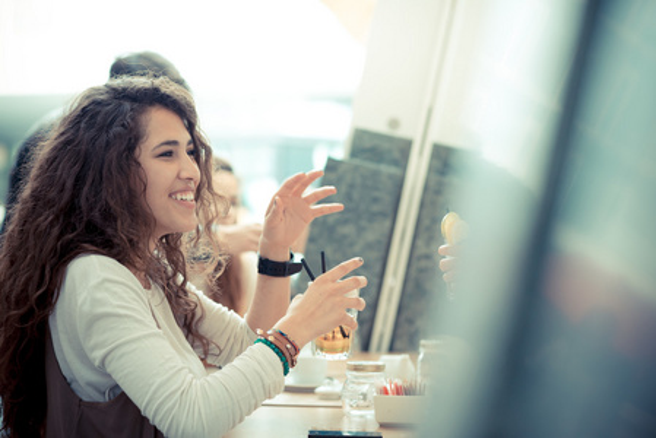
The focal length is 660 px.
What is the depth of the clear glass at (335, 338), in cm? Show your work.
Edge pixels: (359, 292), (313, 352)
Real size ≈ 17.9 cm
Apparent size = sqrt((359 - 313)^2 + (352 - 292)^2) = 76 px
Distance = focal length * real size / apparent size = 660 * 17.9 / 76 = 155.4 cm
